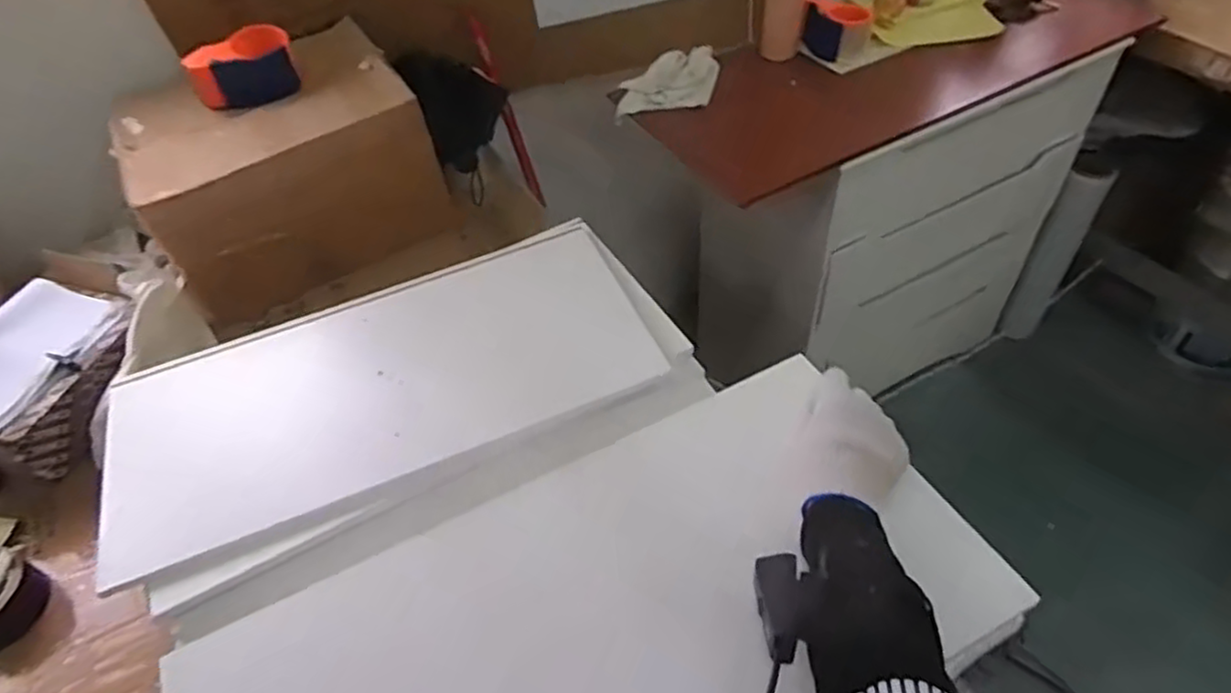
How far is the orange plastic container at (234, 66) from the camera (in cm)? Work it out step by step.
Endpoints: (191, 85), (290, 52)
Real size ≈ 14.2 cm
Size in pixels = sqrt((290 - 191)^2 + (85 - 52)^2) = 104 px
Focal length ≈ 720 px
Depth = focal length * real size / size in pixels = 720 * 14.2 / 104 = 98.3 cm
